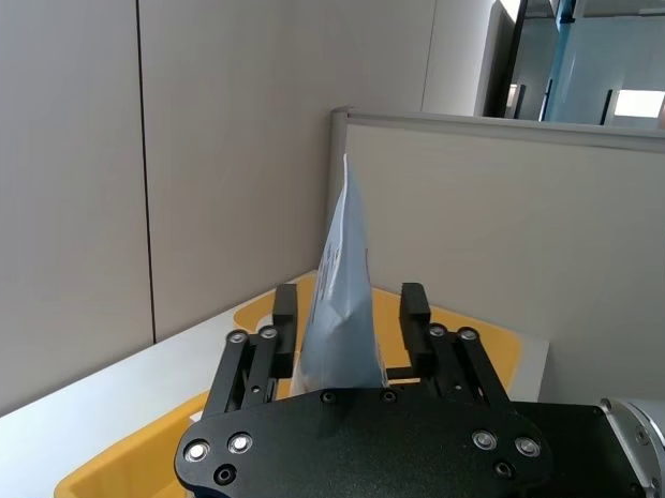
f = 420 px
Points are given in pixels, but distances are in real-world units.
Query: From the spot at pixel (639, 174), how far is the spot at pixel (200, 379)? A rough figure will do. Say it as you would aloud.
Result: six hundred ninety-five millimetres
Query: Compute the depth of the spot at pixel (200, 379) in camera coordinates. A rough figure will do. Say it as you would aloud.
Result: five hundred sixty-three millimetres
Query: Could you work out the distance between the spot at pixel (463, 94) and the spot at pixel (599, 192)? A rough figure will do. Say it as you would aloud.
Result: nine hundred nineteen millimetres
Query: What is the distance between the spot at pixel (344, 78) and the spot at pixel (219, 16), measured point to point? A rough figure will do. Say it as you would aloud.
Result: three hundred forty-six millimetres
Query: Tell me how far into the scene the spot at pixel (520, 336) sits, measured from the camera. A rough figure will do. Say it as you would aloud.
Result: seven hundred fifty-eight millimetres
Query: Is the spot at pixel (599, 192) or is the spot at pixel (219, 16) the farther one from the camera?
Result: the spot at pixel (599, 192)
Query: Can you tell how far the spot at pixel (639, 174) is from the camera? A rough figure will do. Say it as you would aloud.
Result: six hundred fifteen millimetres
